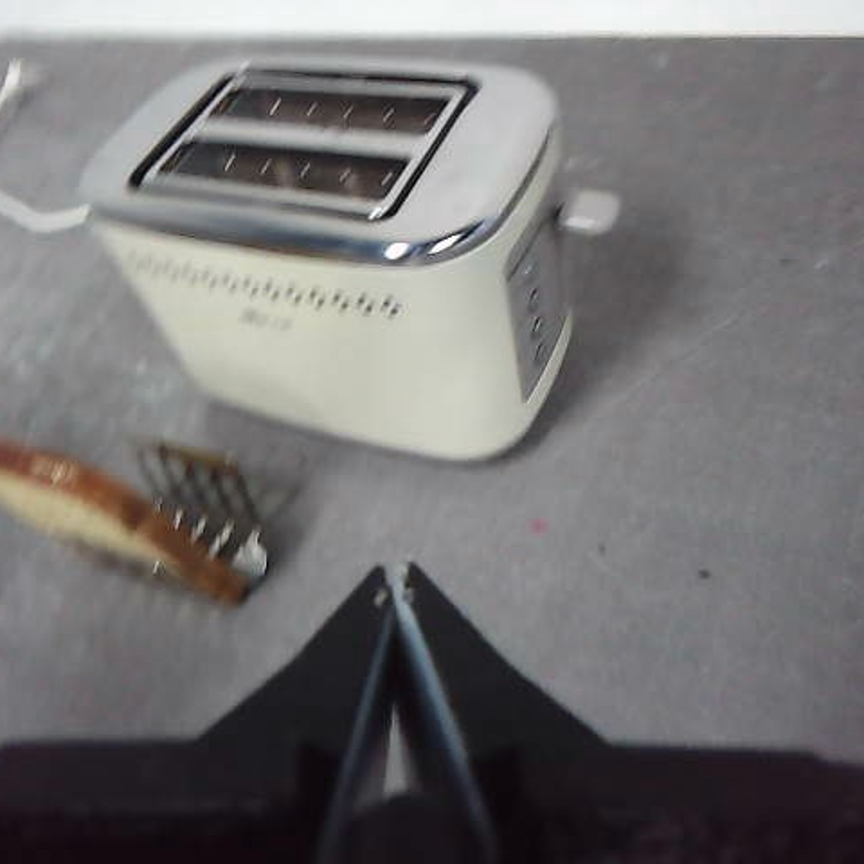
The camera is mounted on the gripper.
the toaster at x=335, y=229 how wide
0.276 metres
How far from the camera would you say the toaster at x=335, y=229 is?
0.371 metres
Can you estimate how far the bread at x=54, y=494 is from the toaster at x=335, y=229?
0.176 metres
